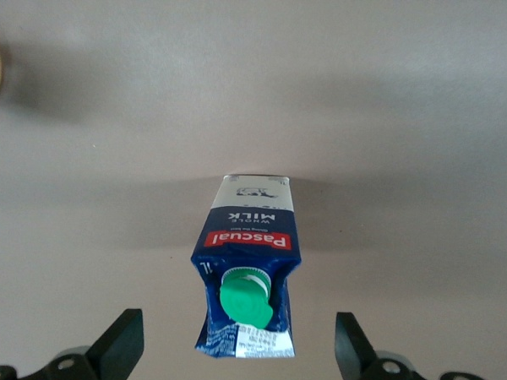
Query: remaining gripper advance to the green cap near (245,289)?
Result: 2.5 centimeters
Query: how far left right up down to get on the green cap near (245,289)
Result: right 0.2 centimeters, then up 1.2 centimeters
